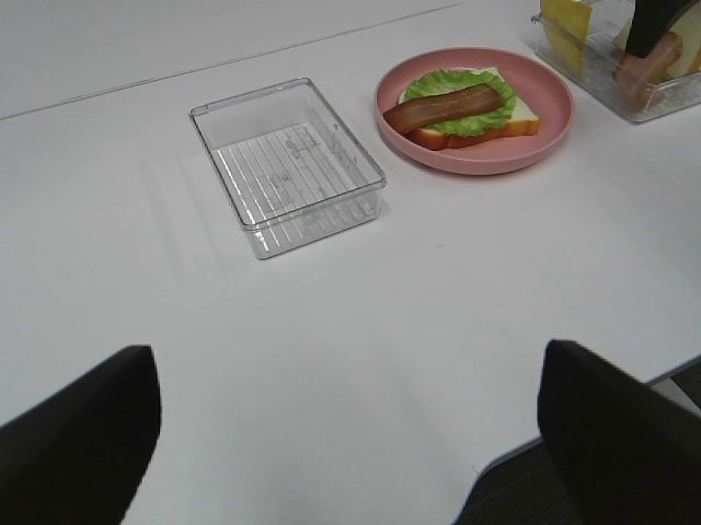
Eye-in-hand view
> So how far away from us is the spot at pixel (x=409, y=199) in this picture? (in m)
around 0.523 metres
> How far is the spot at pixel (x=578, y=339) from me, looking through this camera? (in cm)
around 41.3 centimetres
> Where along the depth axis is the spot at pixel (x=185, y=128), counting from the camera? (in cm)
around 61.4 centimetres
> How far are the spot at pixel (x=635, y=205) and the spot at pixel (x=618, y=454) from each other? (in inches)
around 18.7 inches
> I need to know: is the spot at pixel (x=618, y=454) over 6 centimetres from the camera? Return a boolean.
true
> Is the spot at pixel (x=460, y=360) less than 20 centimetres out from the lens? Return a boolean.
false
